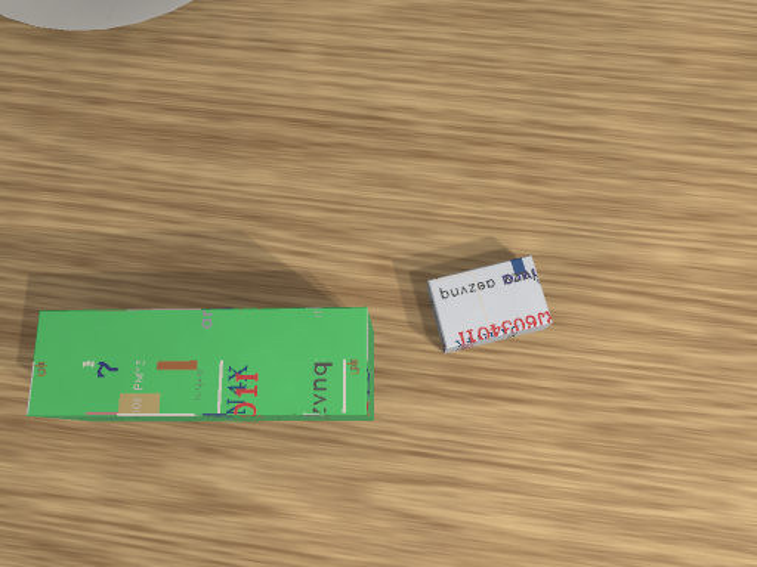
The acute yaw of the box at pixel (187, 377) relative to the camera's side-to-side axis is 0°.
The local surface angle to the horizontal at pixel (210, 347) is 0°.
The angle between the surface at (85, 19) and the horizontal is 15°.
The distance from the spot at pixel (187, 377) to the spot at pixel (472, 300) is 14.8 cm.
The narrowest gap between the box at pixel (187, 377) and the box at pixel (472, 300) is 3.4 cm.
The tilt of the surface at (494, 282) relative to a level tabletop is 0°.
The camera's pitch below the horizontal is 76°.
